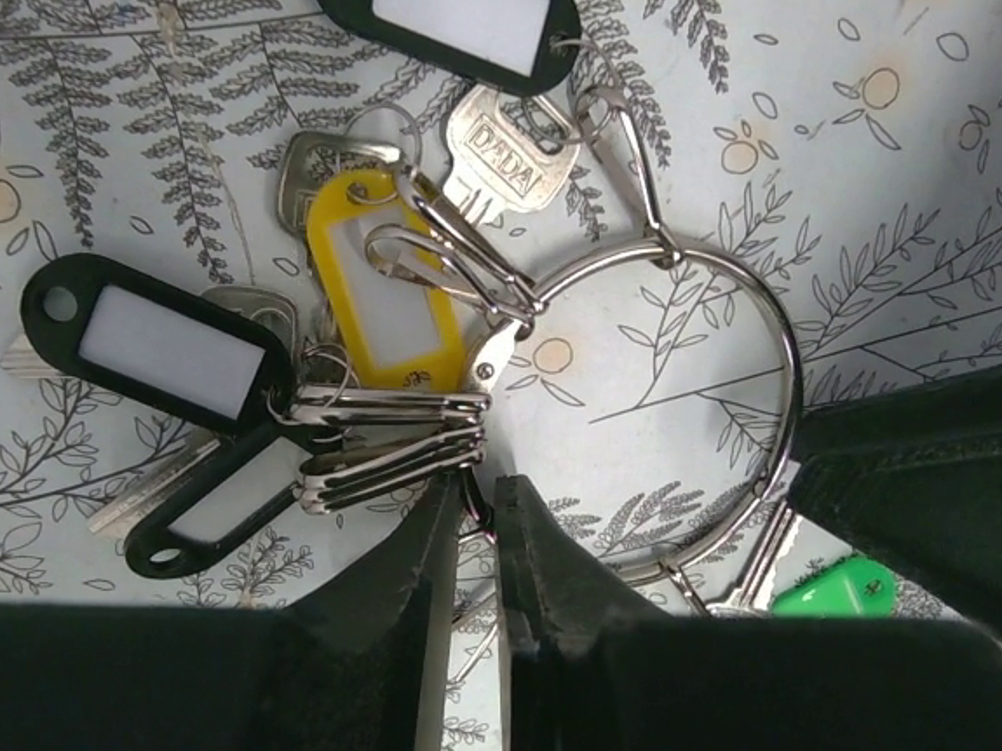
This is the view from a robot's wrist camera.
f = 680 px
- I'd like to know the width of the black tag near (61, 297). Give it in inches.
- 1 in
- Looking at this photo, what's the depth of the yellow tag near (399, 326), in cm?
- 13 cm
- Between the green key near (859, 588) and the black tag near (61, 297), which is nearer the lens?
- the black tag
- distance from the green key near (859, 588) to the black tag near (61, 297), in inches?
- 8 in
